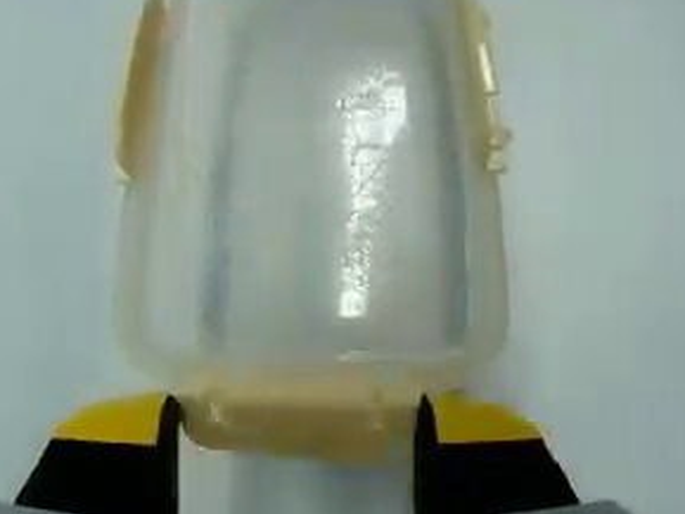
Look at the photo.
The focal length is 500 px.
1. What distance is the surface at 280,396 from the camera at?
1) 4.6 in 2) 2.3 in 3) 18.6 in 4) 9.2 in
1)
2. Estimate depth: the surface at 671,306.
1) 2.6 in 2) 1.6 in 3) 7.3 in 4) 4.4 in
3)
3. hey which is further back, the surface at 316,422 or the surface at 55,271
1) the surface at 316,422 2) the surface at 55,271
2)
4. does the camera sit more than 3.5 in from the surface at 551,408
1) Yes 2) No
1)
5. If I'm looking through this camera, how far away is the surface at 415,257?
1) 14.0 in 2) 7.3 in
2)
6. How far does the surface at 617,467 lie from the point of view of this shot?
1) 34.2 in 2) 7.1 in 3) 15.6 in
2)
